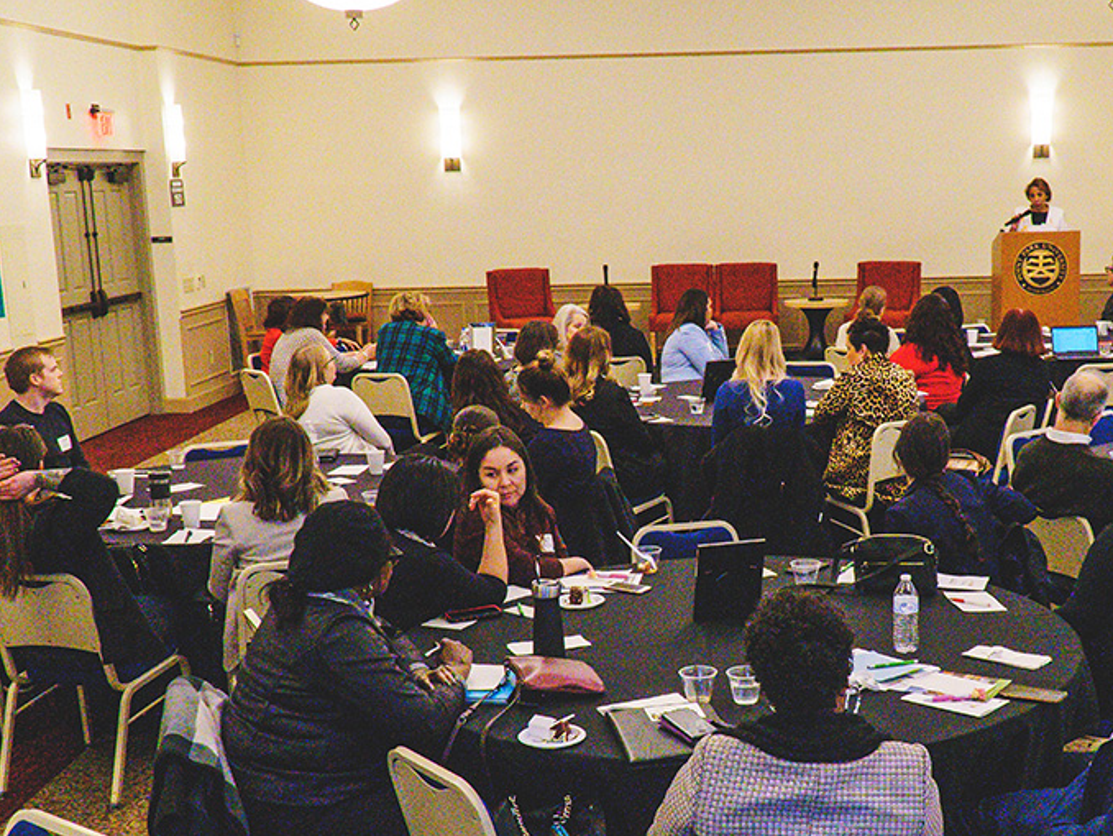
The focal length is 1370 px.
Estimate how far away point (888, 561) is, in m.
4.246
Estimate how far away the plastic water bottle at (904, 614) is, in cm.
375.4
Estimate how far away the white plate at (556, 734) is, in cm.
318.9
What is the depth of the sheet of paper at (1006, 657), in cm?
369.3
